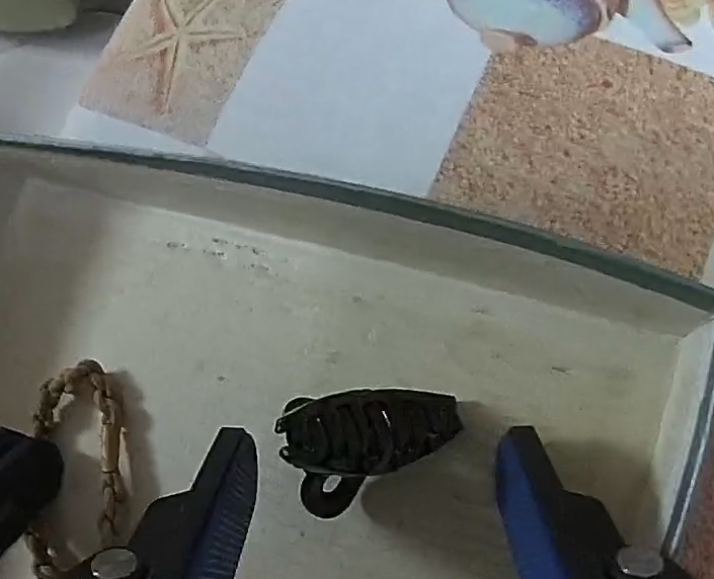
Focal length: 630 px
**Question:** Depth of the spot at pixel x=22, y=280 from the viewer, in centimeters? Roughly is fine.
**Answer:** about 18 cm

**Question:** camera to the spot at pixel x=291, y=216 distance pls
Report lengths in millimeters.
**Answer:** about 143 mm

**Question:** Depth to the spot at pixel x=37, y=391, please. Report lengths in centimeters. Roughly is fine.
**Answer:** about 17 cm

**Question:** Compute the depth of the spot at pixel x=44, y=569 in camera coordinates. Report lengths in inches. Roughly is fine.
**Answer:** about 6 in

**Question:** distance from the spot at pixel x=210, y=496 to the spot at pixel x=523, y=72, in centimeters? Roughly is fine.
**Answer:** about 12 cm

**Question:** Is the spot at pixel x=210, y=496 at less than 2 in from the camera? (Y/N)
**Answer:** N

